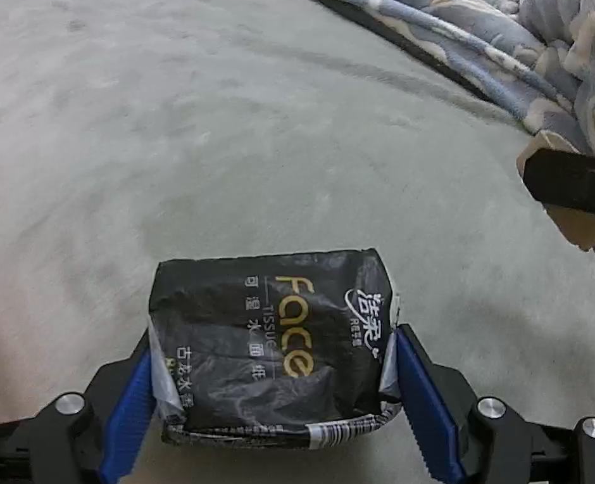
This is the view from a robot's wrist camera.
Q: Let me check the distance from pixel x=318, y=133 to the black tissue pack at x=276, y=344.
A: 7.0 inches
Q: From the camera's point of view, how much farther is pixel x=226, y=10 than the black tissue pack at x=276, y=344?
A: 12.7 inches
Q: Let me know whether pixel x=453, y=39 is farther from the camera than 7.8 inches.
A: yes
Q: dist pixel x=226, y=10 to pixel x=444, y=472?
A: 20.1 inches
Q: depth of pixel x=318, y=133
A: 9.9 inches
